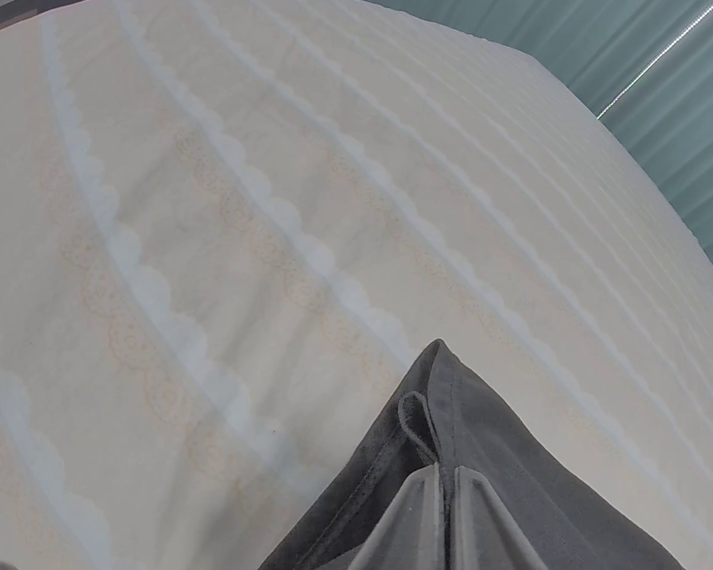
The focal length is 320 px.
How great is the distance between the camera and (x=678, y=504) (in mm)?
147

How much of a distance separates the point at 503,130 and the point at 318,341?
35.8 cm

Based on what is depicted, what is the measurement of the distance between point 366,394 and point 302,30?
38.3cm

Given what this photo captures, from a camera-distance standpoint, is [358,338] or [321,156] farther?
[321,156]

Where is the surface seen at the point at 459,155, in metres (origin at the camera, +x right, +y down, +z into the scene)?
(0.090, -0.123, 0.280)

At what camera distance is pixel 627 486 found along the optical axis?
148 millimetres

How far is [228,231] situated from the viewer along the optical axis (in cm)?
16.5

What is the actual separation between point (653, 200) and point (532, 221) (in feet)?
2.380

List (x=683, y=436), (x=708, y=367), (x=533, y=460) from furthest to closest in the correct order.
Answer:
(x=708, y=367), (x=683, y=436), (x=533, y=460)

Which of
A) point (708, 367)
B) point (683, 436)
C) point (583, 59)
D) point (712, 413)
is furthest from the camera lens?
point (583, 59)

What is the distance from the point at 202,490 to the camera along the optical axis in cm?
10.6

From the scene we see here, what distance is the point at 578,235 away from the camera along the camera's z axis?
0.957 ft

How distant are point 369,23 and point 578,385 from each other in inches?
21.21

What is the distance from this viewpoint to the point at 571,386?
18.2 centimetres

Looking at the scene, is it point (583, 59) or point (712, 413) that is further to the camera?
point (583, 59)

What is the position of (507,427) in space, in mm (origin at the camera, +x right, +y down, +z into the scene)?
(78, 77, 148)

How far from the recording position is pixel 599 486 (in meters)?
0.143

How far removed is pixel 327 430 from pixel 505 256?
0.587ft

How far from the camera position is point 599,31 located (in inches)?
34.98

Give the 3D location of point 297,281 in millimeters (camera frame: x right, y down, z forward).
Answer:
(-30, -2, 165)

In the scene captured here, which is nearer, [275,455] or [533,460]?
[275,455]

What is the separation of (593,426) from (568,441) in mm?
33

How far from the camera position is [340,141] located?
23.0cm
